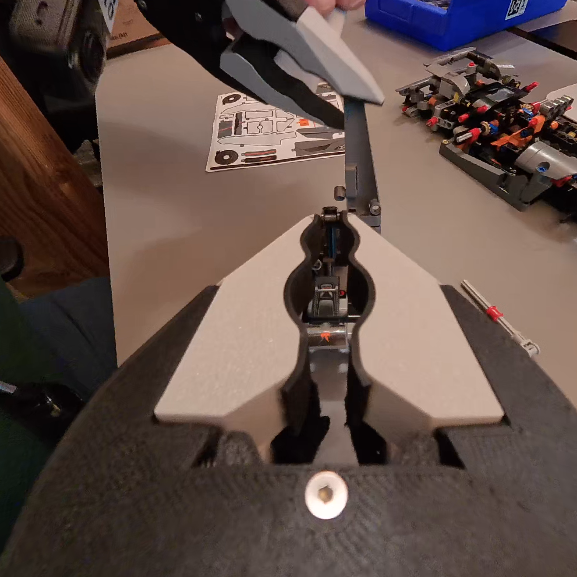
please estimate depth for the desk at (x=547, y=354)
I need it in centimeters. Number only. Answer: 20.0
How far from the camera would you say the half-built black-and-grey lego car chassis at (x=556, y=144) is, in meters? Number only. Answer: 0.248
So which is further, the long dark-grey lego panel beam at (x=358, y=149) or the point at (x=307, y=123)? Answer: point at (x=307, y=123)
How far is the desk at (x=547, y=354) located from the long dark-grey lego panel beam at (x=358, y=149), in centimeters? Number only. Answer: 16.7
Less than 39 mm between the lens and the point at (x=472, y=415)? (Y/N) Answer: N
